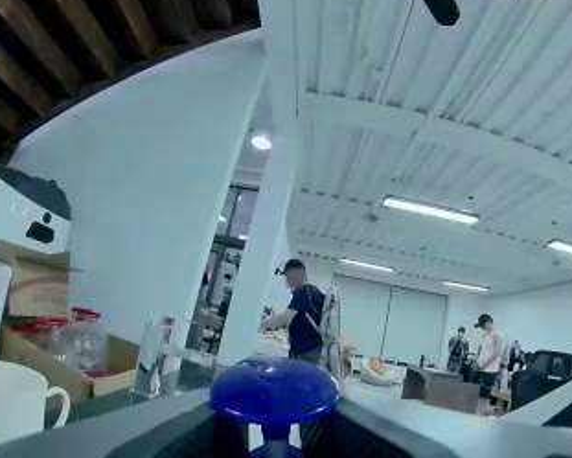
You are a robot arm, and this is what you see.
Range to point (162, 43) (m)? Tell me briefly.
That's 1.55m.
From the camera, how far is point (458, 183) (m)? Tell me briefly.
Roughly 2.95m from the viewpoint.
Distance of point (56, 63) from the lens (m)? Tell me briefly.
Depth: 1.22m.
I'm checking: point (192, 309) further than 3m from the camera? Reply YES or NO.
NO
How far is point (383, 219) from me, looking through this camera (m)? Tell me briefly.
3.97m.
